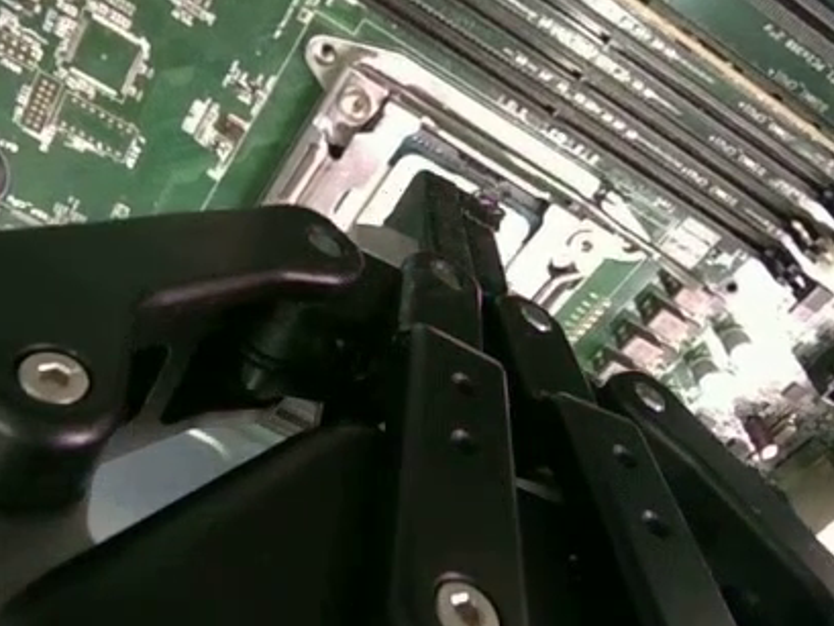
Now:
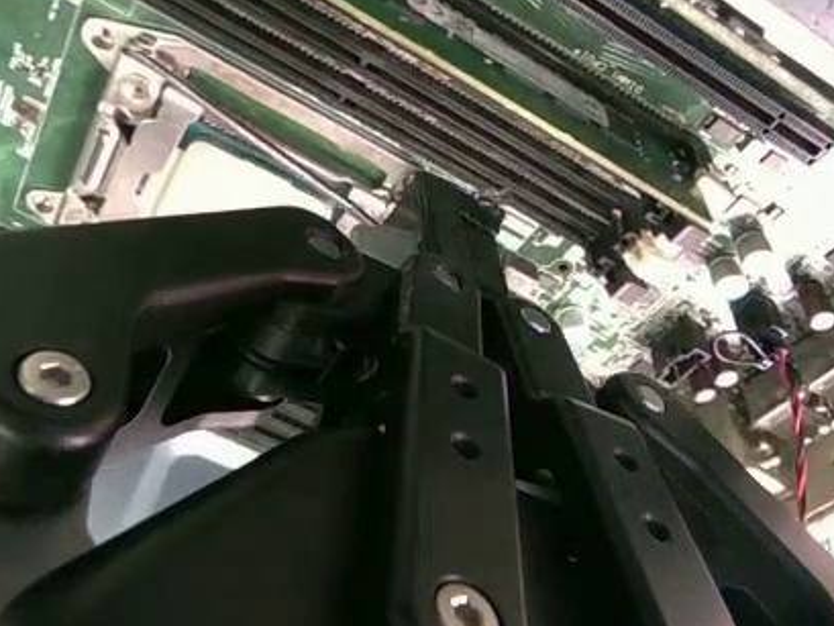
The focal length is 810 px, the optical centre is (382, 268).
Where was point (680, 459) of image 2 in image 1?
on the gripper
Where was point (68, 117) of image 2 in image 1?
[269, 136]
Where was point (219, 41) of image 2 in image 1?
[438, 59]
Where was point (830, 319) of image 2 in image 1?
out of view
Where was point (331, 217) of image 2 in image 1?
[526, 232]
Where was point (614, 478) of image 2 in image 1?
on the gripper
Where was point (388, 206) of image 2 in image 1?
[582, 221]
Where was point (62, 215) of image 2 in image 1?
hidden
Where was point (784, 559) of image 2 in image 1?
on the gripper
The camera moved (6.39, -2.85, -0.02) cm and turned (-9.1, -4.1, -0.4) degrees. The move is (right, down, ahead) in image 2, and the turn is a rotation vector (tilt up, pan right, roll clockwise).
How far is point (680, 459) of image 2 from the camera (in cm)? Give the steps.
Match in image 1: it moves with the camera, so can't triangulate
Estimated depth: about 10.7 cm
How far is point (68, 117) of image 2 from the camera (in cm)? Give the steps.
Match in image 1: (269, 136)
Lens distortion: small
Without the rotation = (269, 136) rotated by (9.1, 4.1, 0.4) degrees = (326, 0)
Disparity in x = 326 - 68 = 258 px
Pixels from centre = 326 - 382 = -56 px
Depth = (focal length * move right - pixels from centre * move ahead) / disparity = (810 * 6.39 - (-56) * (-0.02)) / 258 = (5175.9 - 1.12) / 258 = 5174.78 / 258 = 20.1 cm
